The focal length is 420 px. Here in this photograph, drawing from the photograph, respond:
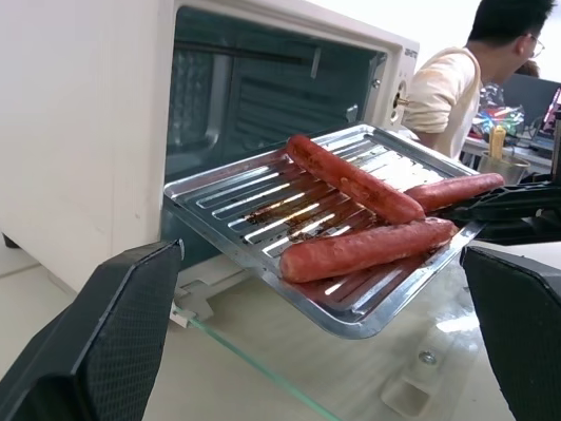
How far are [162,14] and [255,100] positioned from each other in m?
0.291

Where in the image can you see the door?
(303, 379)

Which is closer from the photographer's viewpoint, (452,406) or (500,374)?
(500,374)

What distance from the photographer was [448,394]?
0.239 metres

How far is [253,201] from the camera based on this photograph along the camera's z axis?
24.7cm

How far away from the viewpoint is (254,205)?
0.244m

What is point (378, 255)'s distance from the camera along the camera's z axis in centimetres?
20.7

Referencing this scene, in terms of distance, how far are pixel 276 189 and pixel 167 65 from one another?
0.345 feet

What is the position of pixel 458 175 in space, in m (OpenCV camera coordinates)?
(0.143, -0.028, 0.332)

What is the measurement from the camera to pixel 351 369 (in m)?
0.248

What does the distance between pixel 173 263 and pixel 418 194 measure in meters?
0.203

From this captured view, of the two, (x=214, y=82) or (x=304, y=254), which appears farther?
(x=214, y=82)

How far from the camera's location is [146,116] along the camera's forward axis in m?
0.191

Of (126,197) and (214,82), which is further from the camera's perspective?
(214,82)

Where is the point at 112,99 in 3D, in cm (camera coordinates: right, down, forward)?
(-7.9, -5.2, 20.0)

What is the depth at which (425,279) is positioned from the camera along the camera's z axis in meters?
0.209

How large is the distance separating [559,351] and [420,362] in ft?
0.699

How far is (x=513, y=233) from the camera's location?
0.263m
